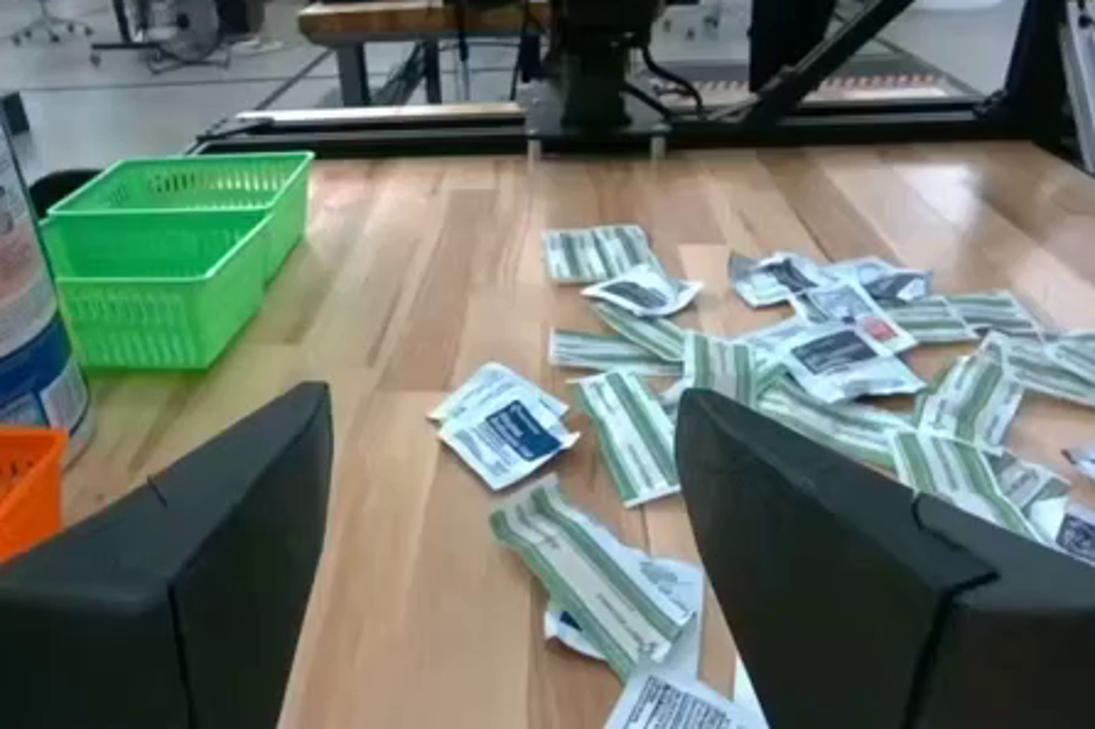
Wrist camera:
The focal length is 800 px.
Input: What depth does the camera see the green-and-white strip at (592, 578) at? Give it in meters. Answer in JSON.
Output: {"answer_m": 0.290}
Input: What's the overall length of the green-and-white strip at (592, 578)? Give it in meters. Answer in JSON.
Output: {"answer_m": 0.085}
